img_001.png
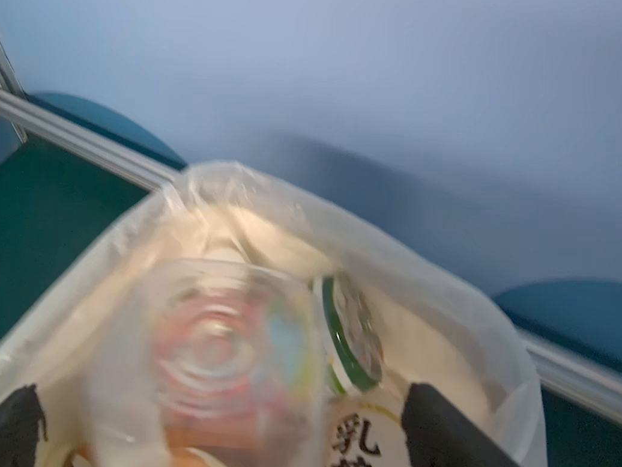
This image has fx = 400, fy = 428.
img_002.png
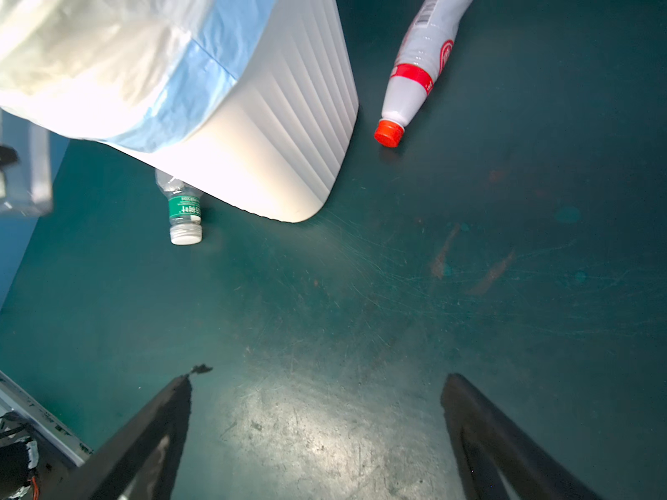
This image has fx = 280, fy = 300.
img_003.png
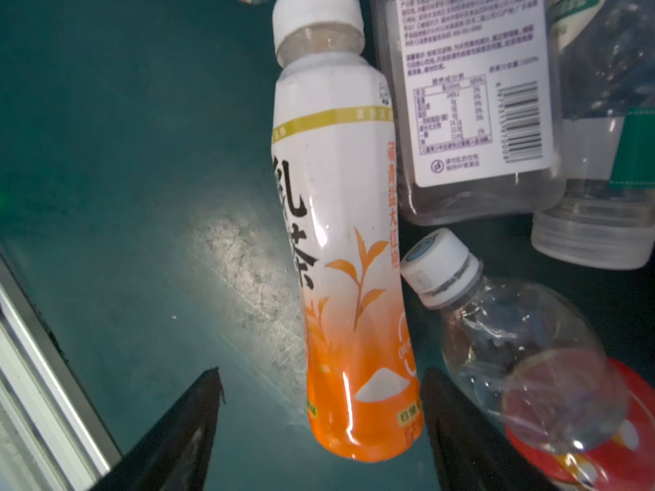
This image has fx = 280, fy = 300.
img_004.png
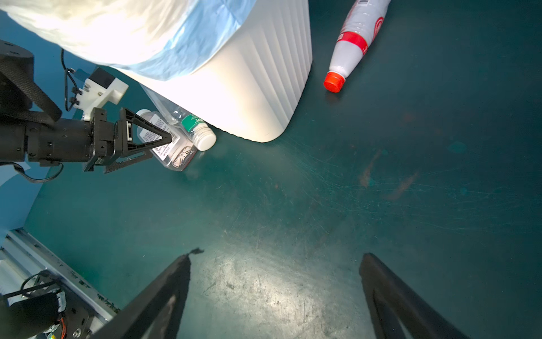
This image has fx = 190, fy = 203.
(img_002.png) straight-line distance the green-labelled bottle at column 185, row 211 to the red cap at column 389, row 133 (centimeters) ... 28.2
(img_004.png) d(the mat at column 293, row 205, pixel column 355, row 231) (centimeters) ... 9.4
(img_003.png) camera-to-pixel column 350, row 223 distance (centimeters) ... 10.9
